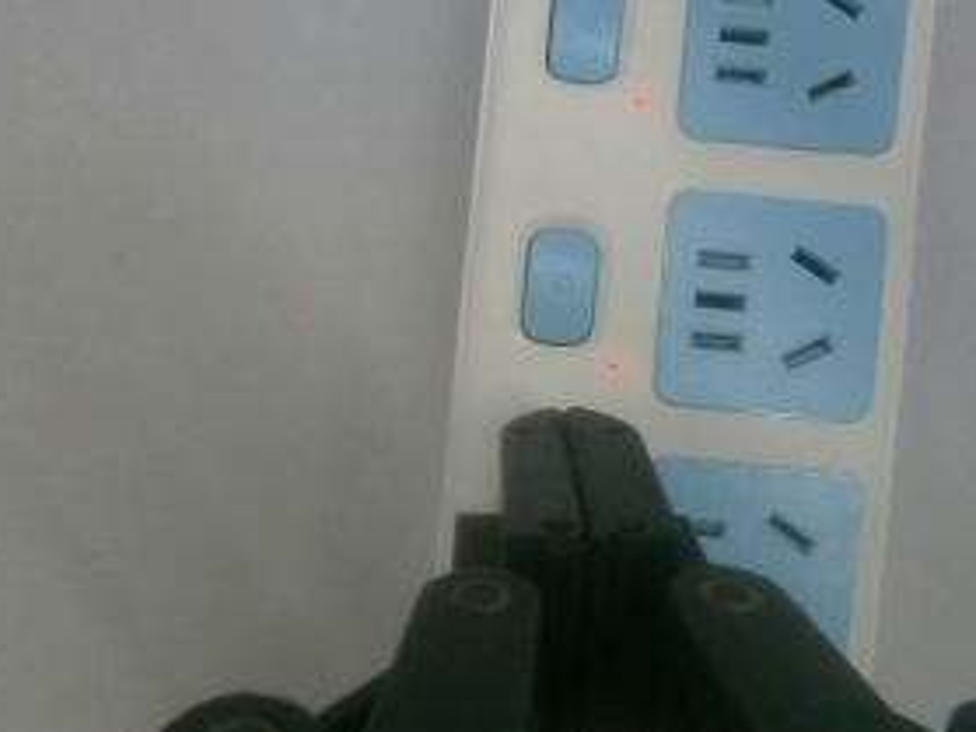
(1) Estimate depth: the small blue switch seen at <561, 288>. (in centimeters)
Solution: roughly 12.2 centimeters
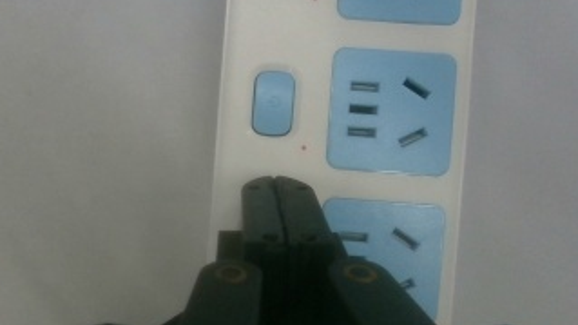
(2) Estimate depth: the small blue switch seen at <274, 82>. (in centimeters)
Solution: roughly 11.2 centimeters
